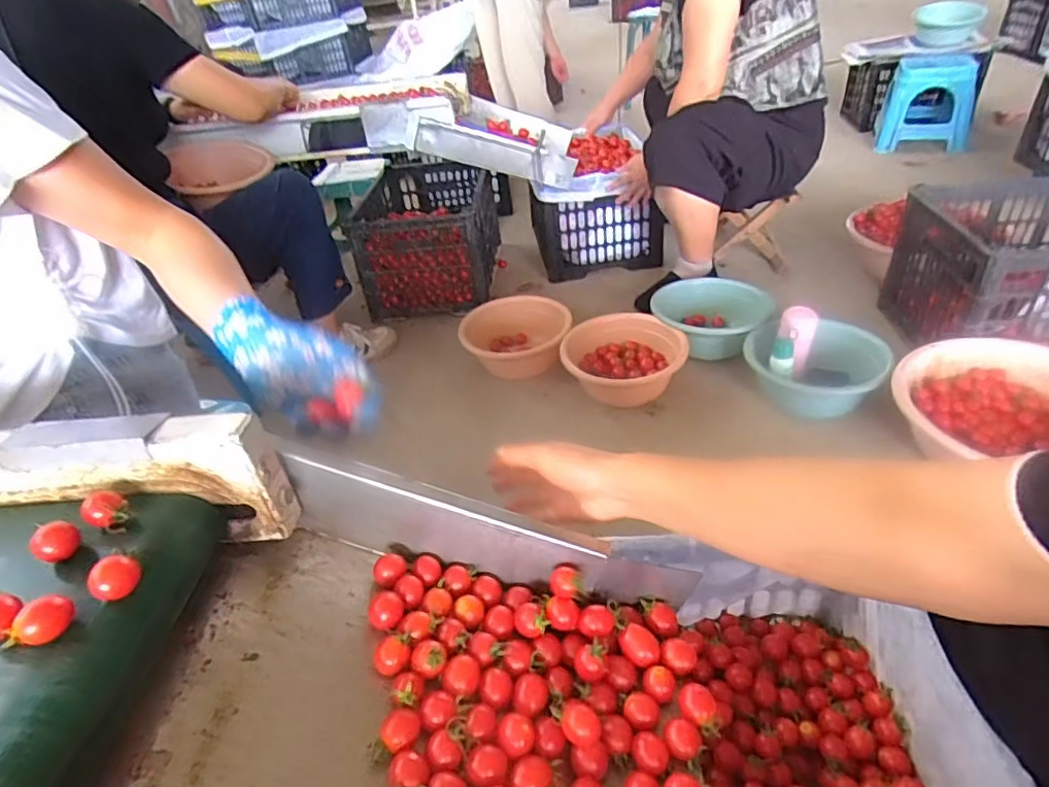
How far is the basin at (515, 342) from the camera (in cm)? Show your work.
Opposite edges: (457, 328), (571, 328)
True size: about 27.4 cm
Size in the image = 571 - 457 = 114 px
Focal length: about 590 px
Distance from the camera = focal length * true size / size in the image = 590 * 27.4 / 114 = 141.8 cm
